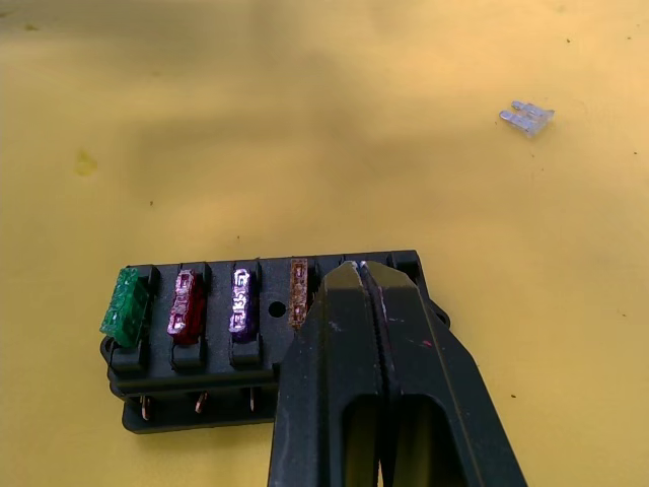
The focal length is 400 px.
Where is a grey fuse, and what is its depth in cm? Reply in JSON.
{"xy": [527, 119], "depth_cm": 18.6}
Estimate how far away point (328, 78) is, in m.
0.203
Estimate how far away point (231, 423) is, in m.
0.115
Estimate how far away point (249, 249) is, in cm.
15.5
